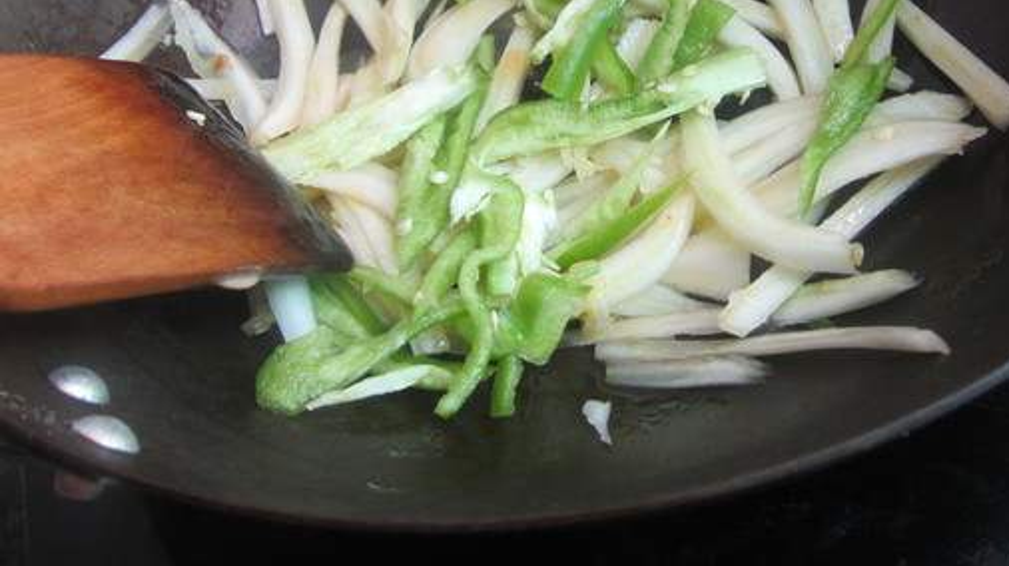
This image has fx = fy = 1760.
### Could you tell me how long the green pepper strip at pixel (617, 110) is in the real world? (in cm) Leave out the unit.
8.0

### I want to know how far the stir-fried vegetable pile is from the camera. (in cm) Leave out the unit.
47.1

